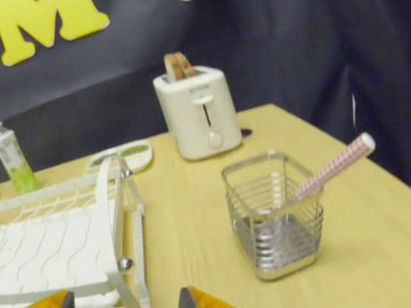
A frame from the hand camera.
Operator: Measured from the camera, is the cream toaster located at <197, 111> farther than pixel <313, 4>? True or false?
Robot: False.
Operator: Note to self: check how much farther pixel <301, 138> is from the camera than pixel <84, 284>.
Robot: With pixel <84, 284> set to zero depth, pixel <301, 138> sits at 37.2 centimetres.
Operator: Does the white dish rack located at <11, 259> lie beyond 80 centimetres of the camera? True or false?
Robot: False.
Operator: With pixel <127, 305> as zero, what's the depth of pixel <197, 144>?
Robot: How much farther pixel <197, 144> is than pixel <127, 305> from the camera: 33.5 centimetres.
